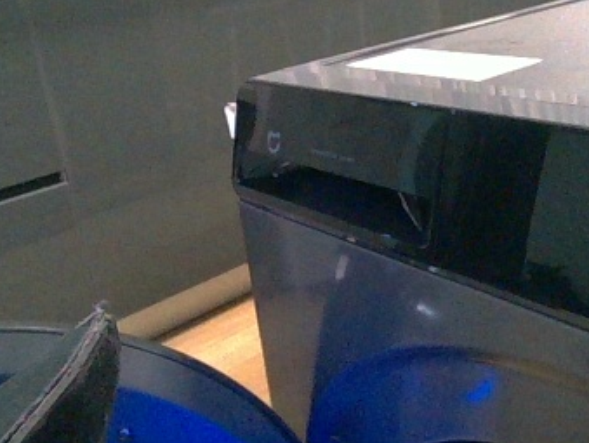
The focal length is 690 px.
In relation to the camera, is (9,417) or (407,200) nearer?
(9,417)

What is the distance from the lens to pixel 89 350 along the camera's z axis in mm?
93

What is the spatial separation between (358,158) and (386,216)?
3.9cm

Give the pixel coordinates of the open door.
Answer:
[164,419]

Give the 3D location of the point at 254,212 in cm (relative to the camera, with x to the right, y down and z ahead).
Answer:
(-3.0, -0.7, 53.9)

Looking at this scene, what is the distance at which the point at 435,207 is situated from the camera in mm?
386

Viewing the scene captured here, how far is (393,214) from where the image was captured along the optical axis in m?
0.415

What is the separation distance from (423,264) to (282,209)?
118 millimetres

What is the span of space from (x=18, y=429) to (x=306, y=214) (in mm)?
407

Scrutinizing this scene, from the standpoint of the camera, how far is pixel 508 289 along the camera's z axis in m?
0.361

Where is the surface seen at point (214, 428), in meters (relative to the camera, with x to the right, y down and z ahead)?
(-0.054, 0.141, 0.491)

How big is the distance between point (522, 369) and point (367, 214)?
12.9cm

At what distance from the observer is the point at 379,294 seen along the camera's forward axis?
1.485ft

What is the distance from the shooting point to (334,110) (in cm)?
43.0

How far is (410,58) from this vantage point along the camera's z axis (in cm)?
55.3

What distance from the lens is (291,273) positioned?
20.81 inches
